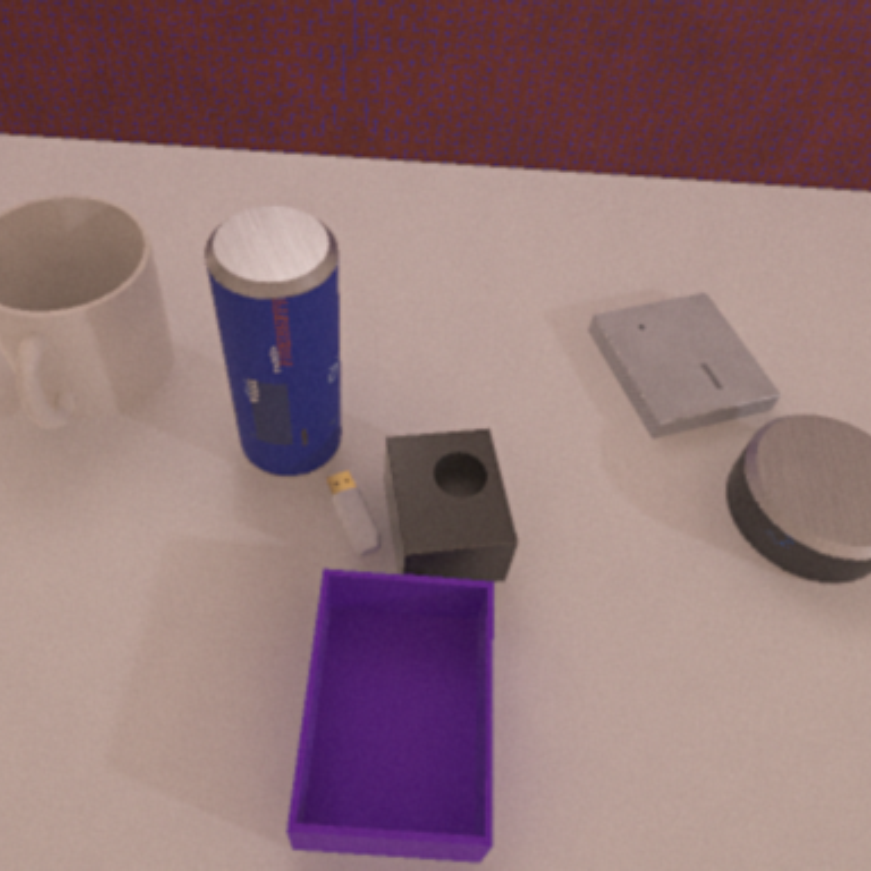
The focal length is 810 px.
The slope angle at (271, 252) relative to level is 0 degrees.
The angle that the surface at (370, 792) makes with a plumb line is 90 degrees.
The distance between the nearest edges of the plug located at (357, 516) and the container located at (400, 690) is 2.5 centimetres.
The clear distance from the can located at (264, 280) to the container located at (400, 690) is 7.0 centimetres.
